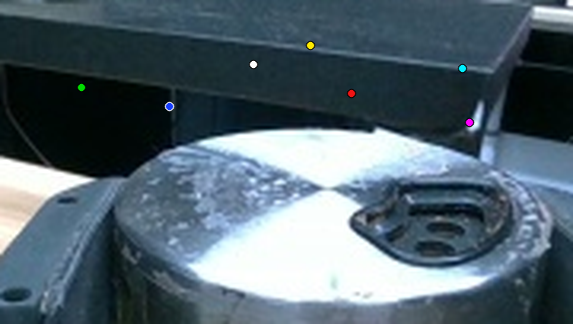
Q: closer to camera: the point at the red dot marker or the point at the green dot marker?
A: The point at the red dot marker.
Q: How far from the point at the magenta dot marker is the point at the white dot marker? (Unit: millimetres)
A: Roughly 58 mm.
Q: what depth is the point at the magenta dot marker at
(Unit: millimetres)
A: Roughly 170 mm.
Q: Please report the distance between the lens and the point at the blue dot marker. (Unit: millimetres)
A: Roughly 1577 mm.
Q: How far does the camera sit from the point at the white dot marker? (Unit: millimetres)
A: Roughly 187 mm.
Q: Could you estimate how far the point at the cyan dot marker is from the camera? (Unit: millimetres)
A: Roughly 169 mm.
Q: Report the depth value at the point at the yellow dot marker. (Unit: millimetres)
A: Roughly 186 mm.
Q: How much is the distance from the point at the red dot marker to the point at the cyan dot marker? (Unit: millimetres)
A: Roughly 28 mm.
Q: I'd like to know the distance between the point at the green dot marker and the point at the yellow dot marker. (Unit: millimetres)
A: Roughly 1490 mm.
